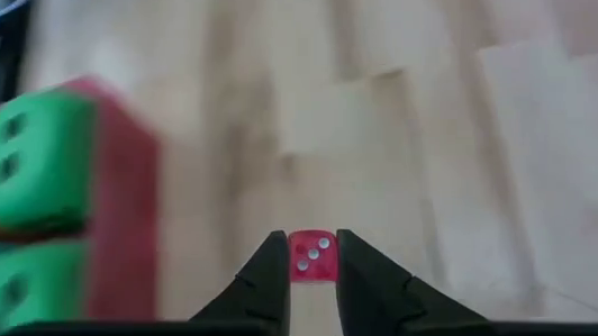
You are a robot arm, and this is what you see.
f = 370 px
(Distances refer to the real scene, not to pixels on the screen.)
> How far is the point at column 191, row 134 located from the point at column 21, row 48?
246 millimeters
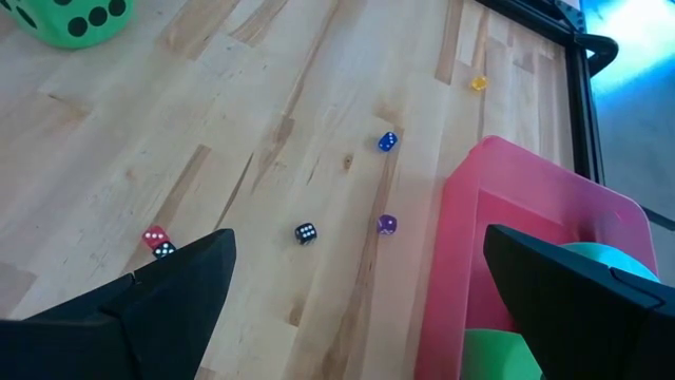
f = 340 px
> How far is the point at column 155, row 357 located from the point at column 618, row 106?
2851 millimeters
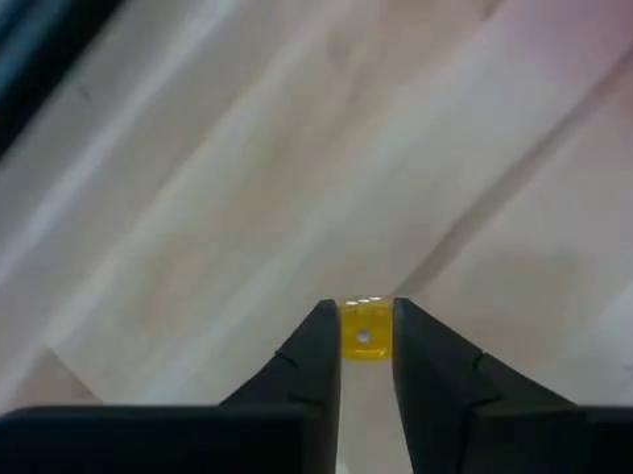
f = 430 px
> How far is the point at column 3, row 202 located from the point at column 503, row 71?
179 millimeters
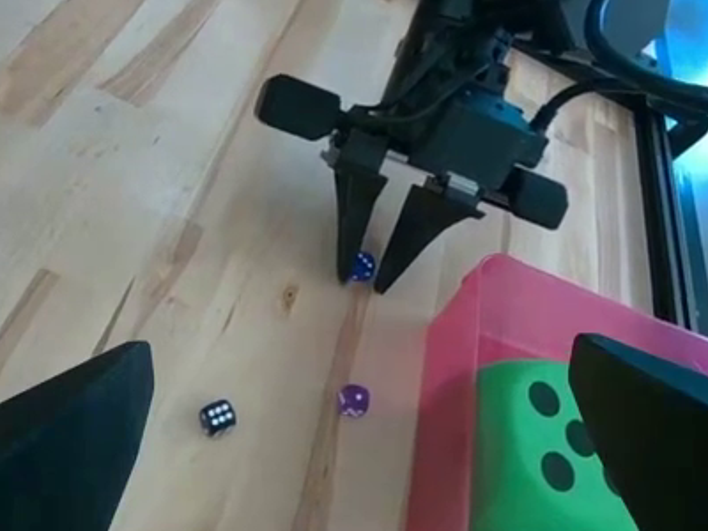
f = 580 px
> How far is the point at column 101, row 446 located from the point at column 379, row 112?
260 millimeters
